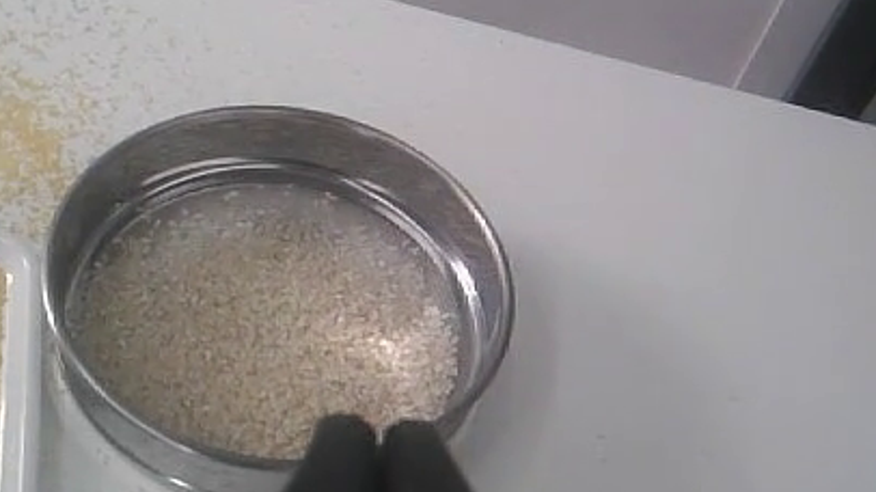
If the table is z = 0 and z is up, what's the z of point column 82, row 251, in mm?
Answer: 18 millimetres
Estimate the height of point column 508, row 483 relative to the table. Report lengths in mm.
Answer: 0 millimetres
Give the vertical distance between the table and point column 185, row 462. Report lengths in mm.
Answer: 23 millimetres
